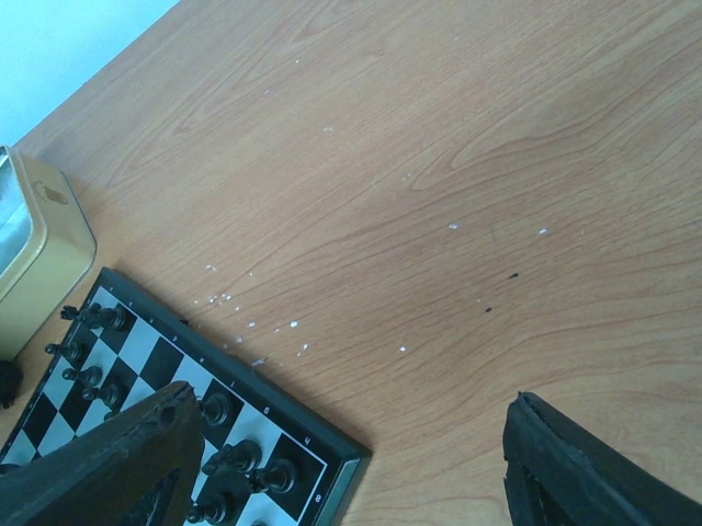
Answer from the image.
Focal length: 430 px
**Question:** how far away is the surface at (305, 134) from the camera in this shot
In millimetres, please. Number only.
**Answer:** 326

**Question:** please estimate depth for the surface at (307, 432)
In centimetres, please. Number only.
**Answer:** 23.0

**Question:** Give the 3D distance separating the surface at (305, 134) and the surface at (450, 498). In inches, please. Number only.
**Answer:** 10.1

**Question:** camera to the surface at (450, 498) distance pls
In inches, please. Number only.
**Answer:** 8.0

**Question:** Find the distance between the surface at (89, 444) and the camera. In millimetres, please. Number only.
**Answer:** 62

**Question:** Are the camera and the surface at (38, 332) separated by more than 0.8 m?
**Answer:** no

